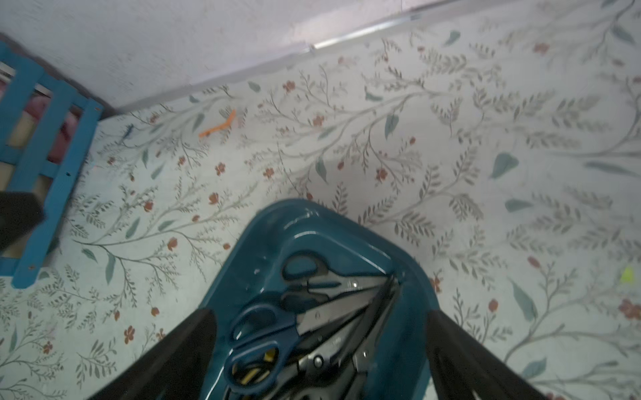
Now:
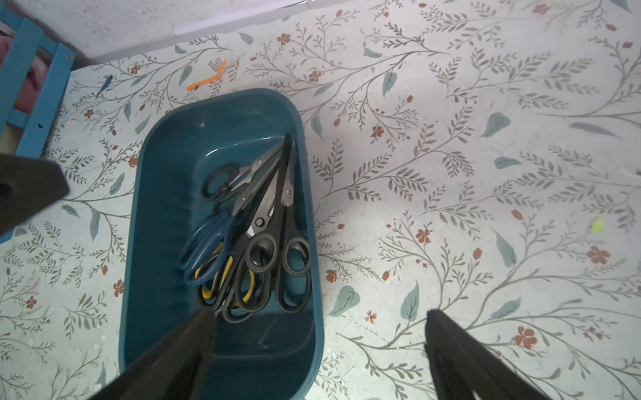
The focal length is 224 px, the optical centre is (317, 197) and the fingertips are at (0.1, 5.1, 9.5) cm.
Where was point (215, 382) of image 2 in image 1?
out of view
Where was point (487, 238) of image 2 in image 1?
[503, 288]
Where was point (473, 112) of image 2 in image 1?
[478, 153]
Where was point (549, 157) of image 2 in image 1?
[564, 199]
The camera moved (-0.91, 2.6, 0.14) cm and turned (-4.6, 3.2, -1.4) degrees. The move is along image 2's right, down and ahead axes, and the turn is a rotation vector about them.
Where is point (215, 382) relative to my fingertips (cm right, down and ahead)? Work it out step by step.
Same point in image 1: out of view, so can't triangulate
Depth by eye ≈ 19.9 cm
Right of the camera ≈ -9.0 cm
Down from the camera ≈ 15.4 cm
From the fingertips = (right, down, depth) - fingertips = (-9.0, 15.4, 19.9) - (0.1, 5.1, 9.5) = (-9.1, 10.3, 10.4) cm
Would closing now pinch that exact spot? no
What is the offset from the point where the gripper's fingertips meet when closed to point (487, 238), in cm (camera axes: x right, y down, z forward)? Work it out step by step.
Same point in image 1: (503, 288)
Lens distortion: small, but non-square pixels can throw off triangulation
Depth by eye ≈ 20.9 cm
Right of the camera ≈ 15.9 cm
Down from the camera ≈ 3.6 cm
From the fingertips = (right, down, depth) - fingertips = (15.9, 3.6, 20.9) - (0.1, 5.1, 9.5) = (15.8, -1.5, 11.4) cm
Would closing now pinch that exact spot? no
